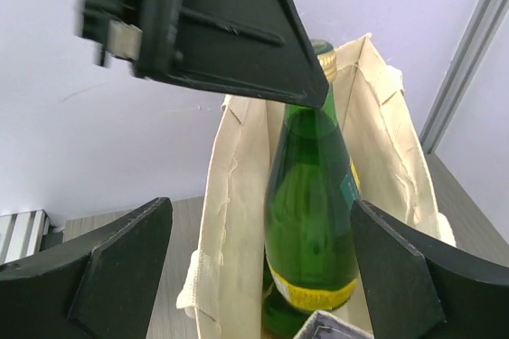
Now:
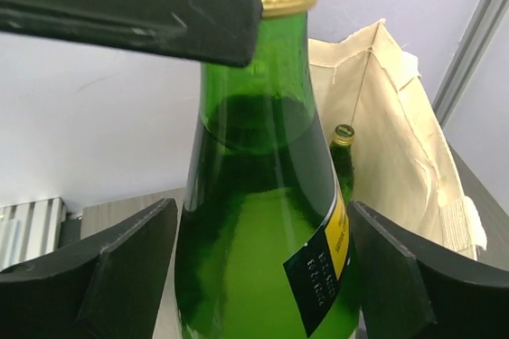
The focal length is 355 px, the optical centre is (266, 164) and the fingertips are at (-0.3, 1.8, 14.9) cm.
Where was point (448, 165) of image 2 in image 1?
[425, 181]
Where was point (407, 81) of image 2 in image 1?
[389, 95]
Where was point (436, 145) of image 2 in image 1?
[414, 160]
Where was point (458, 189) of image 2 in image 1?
[433, 205]
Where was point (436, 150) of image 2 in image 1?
[414, 165]
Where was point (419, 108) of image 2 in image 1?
[399, 122]
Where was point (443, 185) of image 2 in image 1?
[420, 202]
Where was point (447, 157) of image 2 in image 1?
[424, 172]
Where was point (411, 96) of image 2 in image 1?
[393, 110]
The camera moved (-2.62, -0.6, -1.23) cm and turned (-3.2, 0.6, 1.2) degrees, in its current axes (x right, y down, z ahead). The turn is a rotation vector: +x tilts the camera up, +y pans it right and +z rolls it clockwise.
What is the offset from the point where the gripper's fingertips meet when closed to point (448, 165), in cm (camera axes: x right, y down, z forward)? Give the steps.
Same point in image 1: (425, 181)
Lens distortion: small
Corrected for the turn = (425, 181) rotated by (3.2, -0.6, -1.2) degrees = (421, 158)
Shift in x = 421 − 448 = -27 px
Pixels from centre = 421 − 266 = 155 px
Depth = (focal length × move right − pixels from centre × move ahead) ÷ shift = (355 × (-2.62) − 155 × (-1.23)) ÷ (-27) = (-930.1 − (-190.65)) ÷ (-27) = -739.45 ÷ (-27) = 27.4 cm
Right of the camera ≈ 14.2 cm
Down from the camera ≈ 0.1 cm
Offset = (right, down, depth) − fingertips = (14.2, 0.1, 27.4) − (-0.3, 1.8, 14.9) = (14.5, -1.7, 12.5) cm
Is that point where the fingertips would close? no
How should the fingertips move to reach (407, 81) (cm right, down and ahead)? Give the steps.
Same point in image 1: (389, 95)
Lens distortion: small
Corrected for the turn = (389, 95) rotated by (3.2, -0.6, -1.2) degrees = (385, 72)
Shift in x = 385 − 407 = -22 px
Pixels from centre = 385 − 266 = 119 px
Depth = (focal length × move right − pixels from centre × move ahead) ÷ shift = (355 × (-2.62) − 119 × (-1.23)) ÷ (-22) = (-930.1 − (-146.37)) ÷ (-22) = -783.73 ÷ (-22) = 35.6 cm
Right of the camera = (x − centre x) × depth ÷ focal length = (407 − 266) × 35.6 ÷ 355 = 14.1 cm
Down from the camera = (y − centre y) × depth ÷ focal length = (81 − 164) × 35.6 ÷ 355 = -8.3 cm
Offset = (right, down, depth) − fingertips = (14.1, -8.3, 35.6) − (-0.3, 1.8, 14.9) = (14.4, -10.1, 20.7) cm
Is that point where the fingertips would close? no
